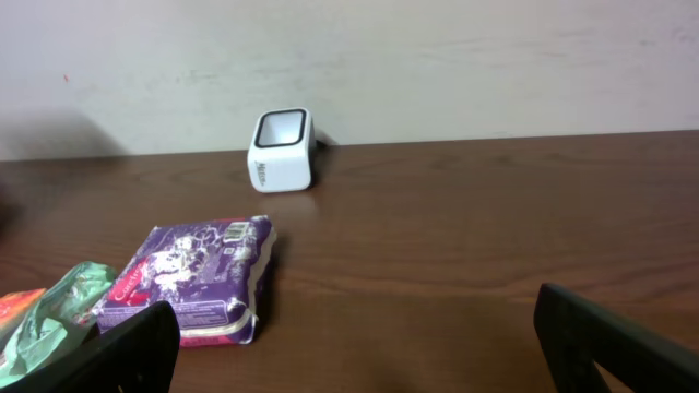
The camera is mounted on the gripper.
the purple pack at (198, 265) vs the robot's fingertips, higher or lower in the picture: Higher
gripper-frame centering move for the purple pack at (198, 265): Left by 5.0 inches, then down by 4.3 inches
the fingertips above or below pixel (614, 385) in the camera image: Above
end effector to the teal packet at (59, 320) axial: 6.2 inches
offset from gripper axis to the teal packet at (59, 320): Left by 9.8 inches, then down by 6.0 inches
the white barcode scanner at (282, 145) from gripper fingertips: 16.6 inches
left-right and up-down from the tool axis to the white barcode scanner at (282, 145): Left by 3.6 inches, then down by 2.8 inches
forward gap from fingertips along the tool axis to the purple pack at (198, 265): 6.9 inches
